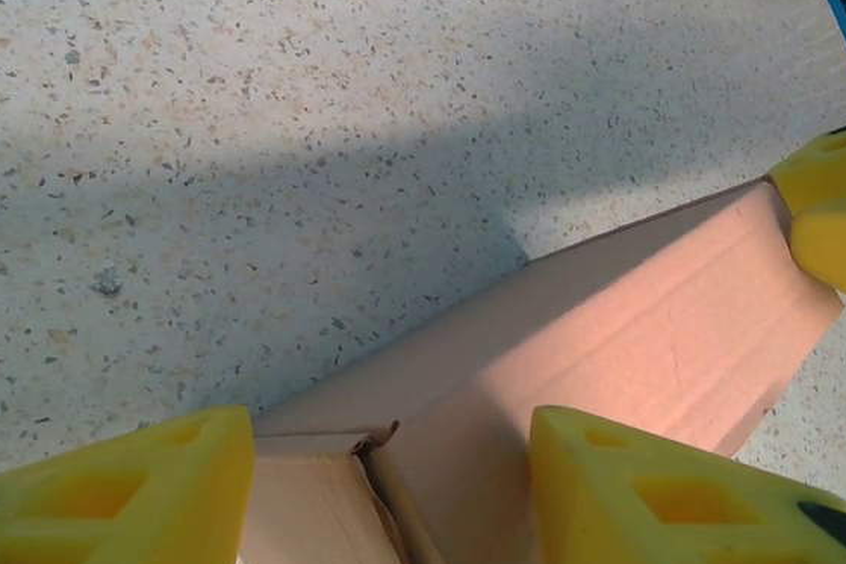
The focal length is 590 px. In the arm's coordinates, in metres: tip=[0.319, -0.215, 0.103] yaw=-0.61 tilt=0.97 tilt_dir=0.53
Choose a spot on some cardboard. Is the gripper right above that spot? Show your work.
Cardboard: at (671, 327)
Spot straight below the gripper: (387, 437)
Error right in the picture: about 0.067 m
Error up in the picture: about 0.024 m
Picture right, in the arm's axes = (cos(yaw), sin(yaw)) = (cos(-0.61), sin(-0.61)) = (0.820, -0.573)
Picture up, in the arm's axes = (-sin(yaw), cos(yaw)) = (0.573, 0.820)
Move = error right * picture right + error up * picture up = 0.067 * (0.820, -0.573) + 0.024 * (0.573, 0.820) = (0.069, -0.019) m
New position = tip + move = (0.319, -0.215) + (0.069, -0.019) = (0.388, -0.234) m
Distance to move = sqrt(0.069^2 + (-0.019)^2) = 0.072 m
Lined up (within 0.02 m)? 0.072 >= 0.02, so no
